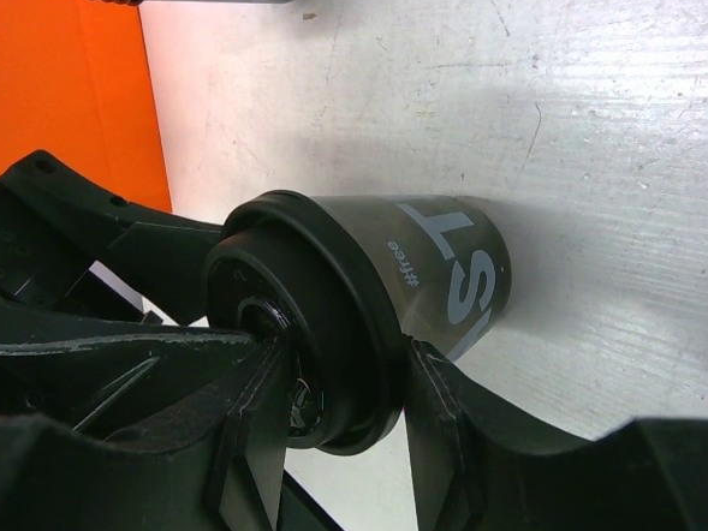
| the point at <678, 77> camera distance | 14.4 centimeters |
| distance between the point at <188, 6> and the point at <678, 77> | 36.4 centimeters |
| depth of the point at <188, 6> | 38.0 centimeters |
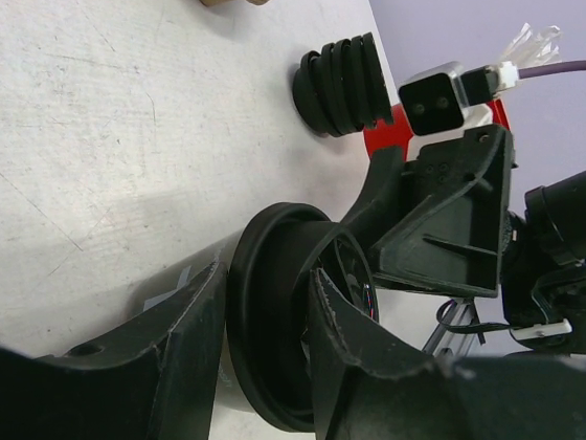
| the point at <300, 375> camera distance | 14.0 centimeters |
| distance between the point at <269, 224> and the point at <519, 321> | 25.8 centimeters |
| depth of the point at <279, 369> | 14.0 centimeters |
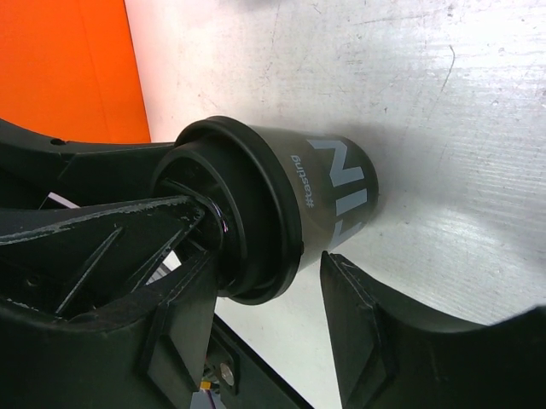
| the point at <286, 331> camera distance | 31.4 centimeters |
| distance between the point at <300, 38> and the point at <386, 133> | 8.9 centimeters |
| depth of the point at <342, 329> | 11.9 centimeters |
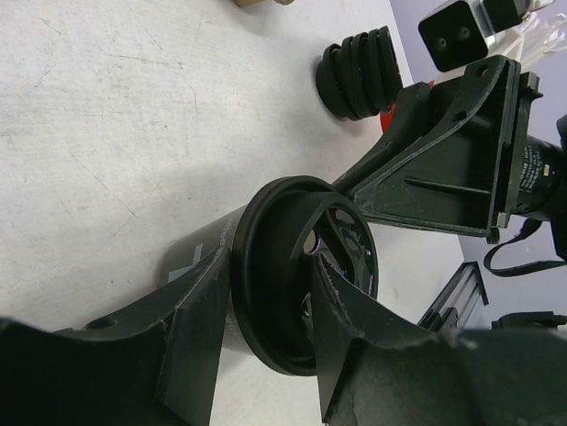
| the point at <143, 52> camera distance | 23.6 centimeters |
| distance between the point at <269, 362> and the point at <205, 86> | 21.1 centimeters |
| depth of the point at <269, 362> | 13.8 centimeters |
